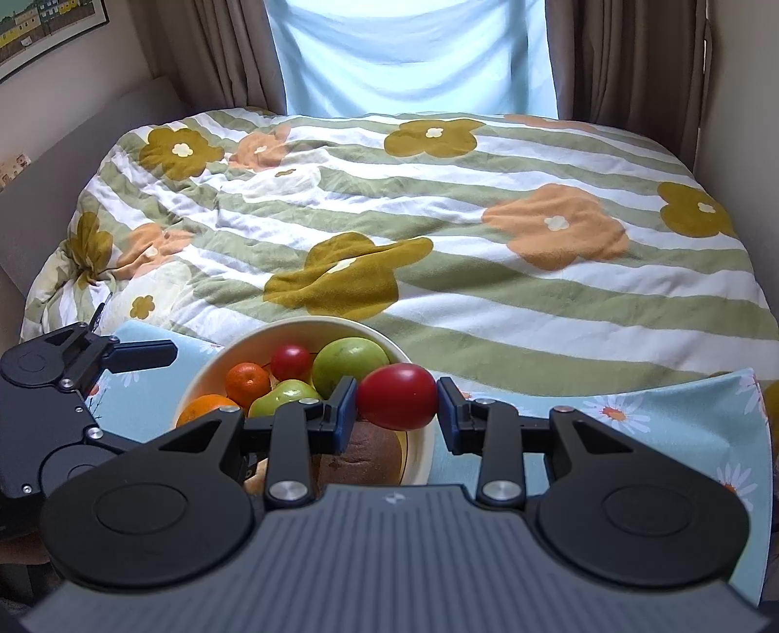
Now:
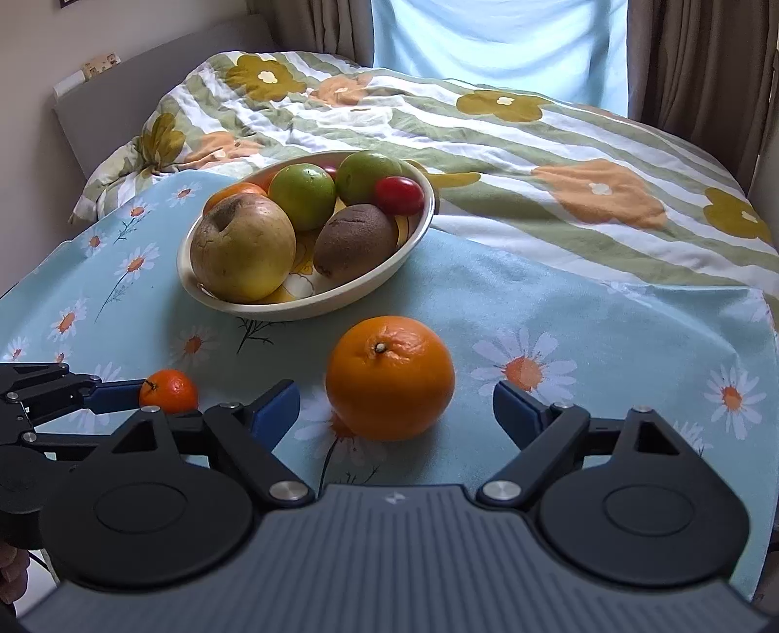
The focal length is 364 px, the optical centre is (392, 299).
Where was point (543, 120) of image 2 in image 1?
[479, 148]
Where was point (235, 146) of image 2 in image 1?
[165, 239]
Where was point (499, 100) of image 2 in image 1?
[428, 133]
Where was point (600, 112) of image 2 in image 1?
[534, 123]
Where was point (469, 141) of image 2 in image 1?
[408, 192]
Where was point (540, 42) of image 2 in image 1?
[456, 54]
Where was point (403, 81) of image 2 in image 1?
[323, 129]
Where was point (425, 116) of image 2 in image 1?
[355, 169]
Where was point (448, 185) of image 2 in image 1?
[401, 263]
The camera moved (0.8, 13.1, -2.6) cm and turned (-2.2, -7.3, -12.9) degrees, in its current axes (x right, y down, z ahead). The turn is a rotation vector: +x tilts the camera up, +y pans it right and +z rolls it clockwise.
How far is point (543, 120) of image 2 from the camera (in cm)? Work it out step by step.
In image 1: (479, 148)
Lens distortion: too large to triangulate
Depth by eye ≈ 81.6 cm
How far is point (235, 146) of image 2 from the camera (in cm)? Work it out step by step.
In image 1: (165, 239)
Lens distortion: too large to triangulate
Depth by eye ≈ 94.5 cm
